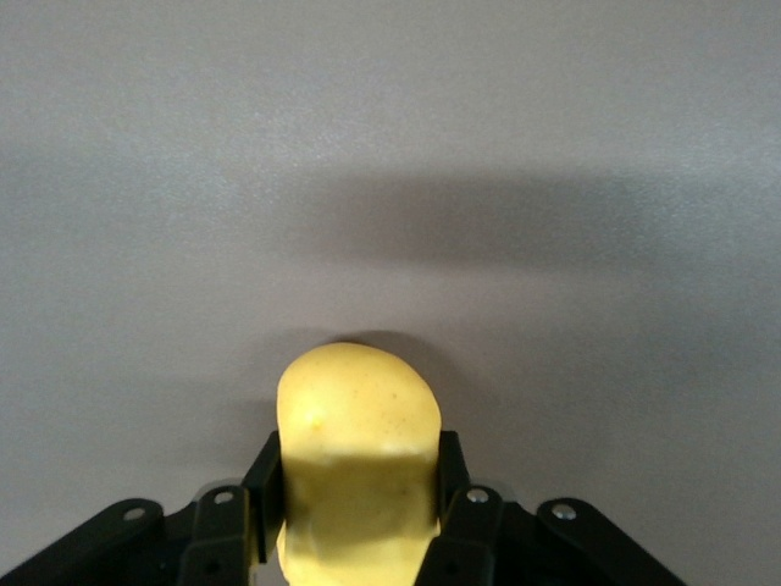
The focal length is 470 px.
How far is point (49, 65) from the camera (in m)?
0.144
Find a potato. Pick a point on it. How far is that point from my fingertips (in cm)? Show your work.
Where the fingertips would meet: at (364, 477), depth: about 16.4 cm
Potato: at (354, 409), depth: about 13.2 cm
Forward = object depth - fingertip depth = 13.2 - 16.4 = -3.2 cm
Right of the fingertips: about -0.1 cm
Down from the fingertips: about -3.1 cm
Straight-line distance = sqrt(forward^2 + right^2 + down^2) = sqrt((-3.2)^2 + (-0.1)^2 + (-3.1)^2) = 4.5 cm
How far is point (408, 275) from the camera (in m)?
0.154
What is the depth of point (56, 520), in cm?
17.8
